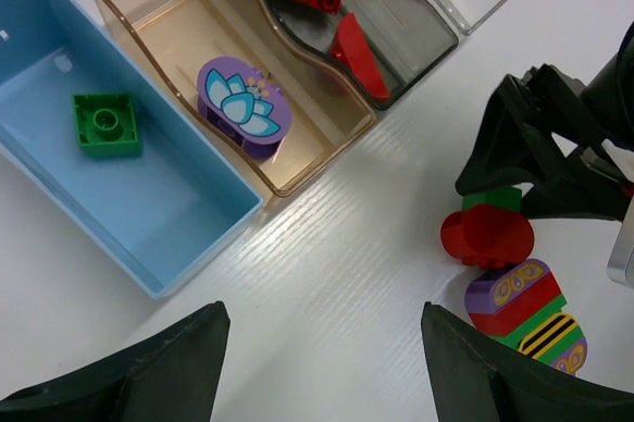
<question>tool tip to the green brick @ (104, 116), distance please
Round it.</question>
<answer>Measured at the fingertips, my distance to the green brick @ (104, 116) is 20 centimetres.</answer>
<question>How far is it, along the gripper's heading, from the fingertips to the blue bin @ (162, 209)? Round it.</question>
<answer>The remaining forward travel before the fingers are even with the blue bin @ (162, 209) is 12 centimetres.</answer>
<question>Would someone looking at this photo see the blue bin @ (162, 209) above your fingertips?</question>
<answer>Yes.</answer>
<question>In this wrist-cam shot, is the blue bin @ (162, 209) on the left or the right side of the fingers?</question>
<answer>The lateral correction needed for the blue bin @ (162, 209) is to the left.</answer>
